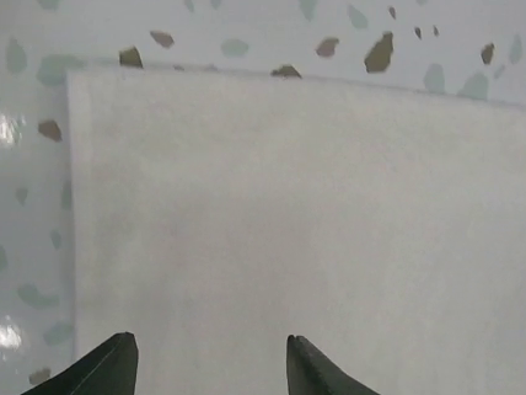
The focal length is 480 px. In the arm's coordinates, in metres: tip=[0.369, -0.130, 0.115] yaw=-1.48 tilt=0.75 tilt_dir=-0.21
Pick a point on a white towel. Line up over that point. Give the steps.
White towel: at (434, 236)
Spot straight below the gripper: (164, 285)
Error right in the image ≈ 0.165 m
Error up in the image ≈ 0.023 m
Image right, in the arm's axes = (cos(yaw), sin(yaw)) = (cos(-1.48), sin(-1.48)) = (0.091, -0.996)
Image up, in the arm's axes = (-sin(yaw), cos(yaw)) = (0.996, 0.091)
Move = error right * image right + error up * image up = 0.165 * (0.091, -0.996) + 0.023 * (0.996, 0.091) = (0.038, -0.162) m
Goal = tip + move = (0.369, -0.130) + (0.038, -0.162) = (0.407, -0.292) m
Distance to move = sqrt(0.038^2 + (-0.162)^2) = 0.166 m
Lined up already (within 0.02 m)? 0.166 >= 0.02, so no
